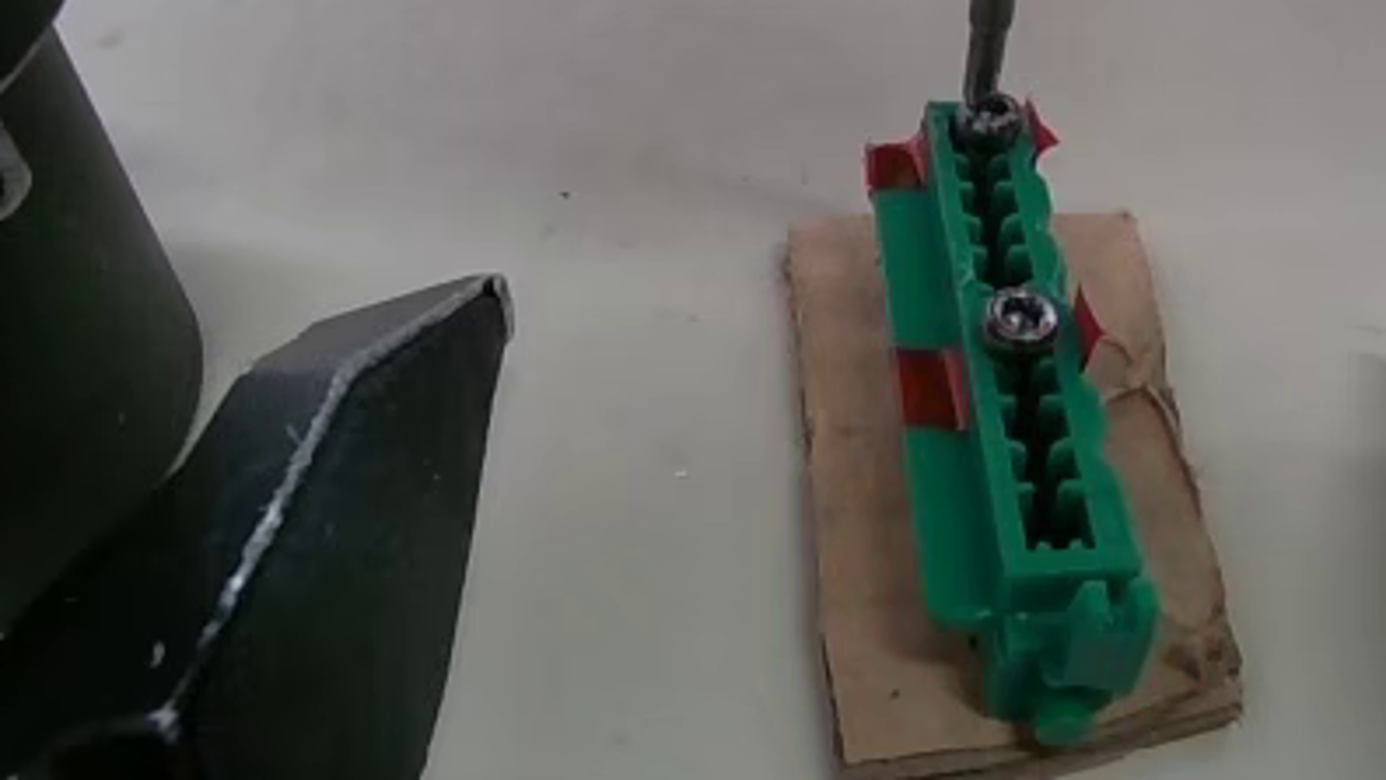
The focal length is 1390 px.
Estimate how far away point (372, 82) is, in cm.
13.6
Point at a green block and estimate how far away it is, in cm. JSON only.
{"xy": [1030, 564], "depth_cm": 8.4}
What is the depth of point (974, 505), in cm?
9.1
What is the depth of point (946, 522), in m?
0.09
